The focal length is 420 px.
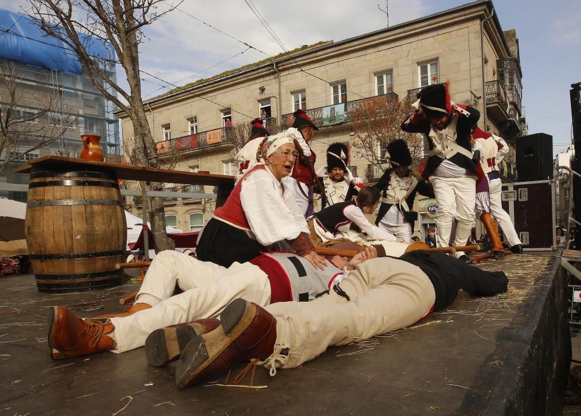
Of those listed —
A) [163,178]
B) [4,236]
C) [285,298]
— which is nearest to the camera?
[285,298]

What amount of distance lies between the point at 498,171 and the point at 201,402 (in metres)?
6.22

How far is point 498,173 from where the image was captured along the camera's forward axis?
638 centimetres

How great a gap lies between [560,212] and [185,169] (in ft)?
76.3

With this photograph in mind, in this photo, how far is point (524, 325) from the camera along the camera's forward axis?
2.09 metres

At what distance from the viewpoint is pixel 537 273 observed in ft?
12.6

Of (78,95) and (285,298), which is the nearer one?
(285,298)

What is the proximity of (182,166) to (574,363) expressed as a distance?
27238 millimetres

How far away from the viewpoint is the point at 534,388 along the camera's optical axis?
1837 millimetres

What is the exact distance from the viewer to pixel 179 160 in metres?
30.0

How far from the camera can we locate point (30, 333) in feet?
7.80

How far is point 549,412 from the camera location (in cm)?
277

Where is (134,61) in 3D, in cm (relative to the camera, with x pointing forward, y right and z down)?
(782, -289, -271)

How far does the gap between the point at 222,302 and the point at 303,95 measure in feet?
79.4

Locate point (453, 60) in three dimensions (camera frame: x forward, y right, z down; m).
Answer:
(20.16, 7.77, -7.04)

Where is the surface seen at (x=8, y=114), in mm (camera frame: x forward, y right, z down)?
(11086, -7405, -2455)

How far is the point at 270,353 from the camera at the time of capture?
167cm

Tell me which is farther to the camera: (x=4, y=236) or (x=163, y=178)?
(x=4, y=236)

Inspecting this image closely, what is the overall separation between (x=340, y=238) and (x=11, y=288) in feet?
11.1

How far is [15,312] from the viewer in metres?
2.95

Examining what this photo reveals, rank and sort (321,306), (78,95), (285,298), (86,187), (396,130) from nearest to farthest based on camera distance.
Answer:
(321,306) → (285,298) → (86,187) → (396,130) → (78,95)

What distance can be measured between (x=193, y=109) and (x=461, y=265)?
29536 millimetres

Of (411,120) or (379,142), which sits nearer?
(411,120)
